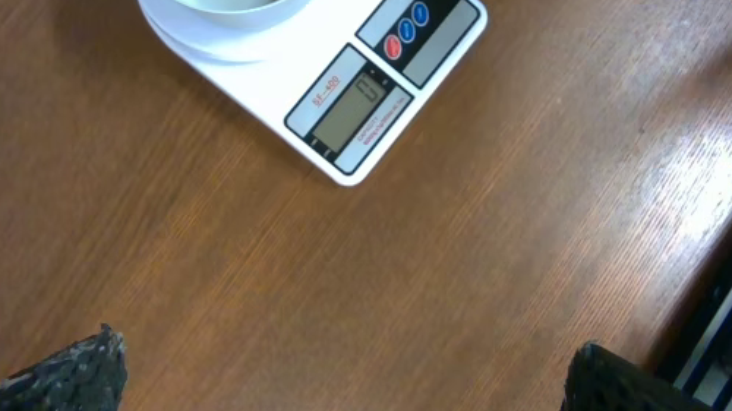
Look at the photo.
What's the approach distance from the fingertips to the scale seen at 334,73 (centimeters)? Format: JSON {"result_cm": 23.5}
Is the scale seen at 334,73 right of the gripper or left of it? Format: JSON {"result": "left"}
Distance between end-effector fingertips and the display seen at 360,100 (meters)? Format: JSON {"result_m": 0.230}
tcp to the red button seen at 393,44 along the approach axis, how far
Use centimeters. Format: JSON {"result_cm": 24.8}
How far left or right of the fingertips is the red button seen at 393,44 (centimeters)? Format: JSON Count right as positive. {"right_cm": 2.6}
